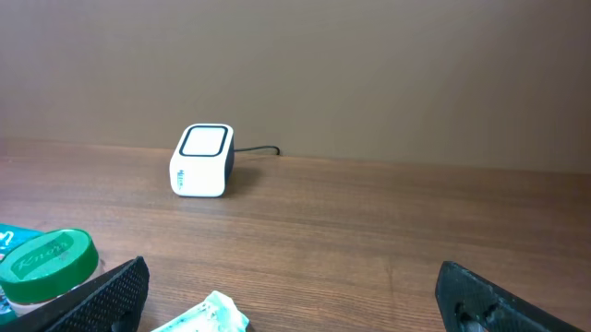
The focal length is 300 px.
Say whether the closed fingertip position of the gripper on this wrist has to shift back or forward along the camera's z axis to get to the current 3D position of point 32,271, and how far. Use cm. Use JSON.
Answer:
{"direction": "forward", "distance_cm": 13.9}

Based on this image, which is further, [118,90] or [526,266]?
[118,90]

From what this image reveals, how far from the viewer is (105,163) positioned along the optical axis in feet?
2.01

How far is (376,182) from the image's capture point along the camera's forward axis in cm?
55.2

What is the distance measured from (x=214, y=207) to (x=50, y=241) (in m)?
0.23

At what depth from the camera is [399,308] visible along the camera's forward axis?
1.001 feet

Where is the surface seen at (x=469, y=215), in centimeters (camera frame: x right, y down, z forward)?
(27.3, 7.8, 46.0)

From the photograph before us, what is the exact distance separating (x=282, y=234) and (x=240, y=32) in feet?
1.26

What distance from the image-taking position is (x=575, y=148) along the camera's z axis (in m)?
0.57

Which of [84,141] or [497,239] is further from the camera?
[84,141]

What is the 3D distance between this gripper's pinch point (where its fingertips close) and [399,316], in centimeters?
25.6

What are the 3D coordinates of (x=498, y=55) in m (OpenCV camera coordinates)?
(0.360, -0.192, 0.520)

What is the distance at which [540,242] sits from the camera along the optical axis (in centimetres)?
40.7

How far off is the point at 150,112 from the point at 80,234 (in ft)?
1.44

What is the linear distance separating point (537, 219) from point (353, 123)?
340 mm

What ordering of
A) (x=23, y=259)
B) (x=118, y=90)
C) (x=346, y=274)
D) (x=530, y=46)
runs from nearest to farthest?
(x=23, y=259) → (x=346, y=274) → (x=530, y=46) → (x=118, y=90)

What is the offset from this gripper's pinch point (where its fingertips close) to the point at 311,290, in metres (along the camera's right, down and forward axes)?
(0.021, 0.102, 0.229)

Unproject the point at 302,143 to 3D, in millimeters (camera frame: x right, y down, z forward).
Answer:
(21, -46, 640)

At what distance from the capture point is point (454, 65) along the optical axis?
53.5cm

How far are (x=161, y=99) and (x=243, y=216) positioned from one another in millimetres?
355

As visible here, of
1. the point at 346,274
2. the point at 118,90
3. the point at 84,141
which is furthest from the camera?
the point at 84,141

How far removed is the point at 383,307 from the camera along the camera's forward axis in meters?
0.30

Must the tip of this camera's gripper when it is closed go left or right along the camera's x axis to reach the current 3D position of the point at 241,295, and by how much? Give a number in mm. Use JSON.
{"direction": "left", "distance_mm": 54}

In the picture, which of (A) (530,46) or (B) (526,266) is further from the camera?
(A) (530,46)

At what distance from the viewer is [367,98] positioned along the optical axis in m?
0.58

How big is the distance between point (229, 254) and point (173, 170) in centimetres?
18.7

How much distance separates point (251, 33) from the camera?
1.831ft
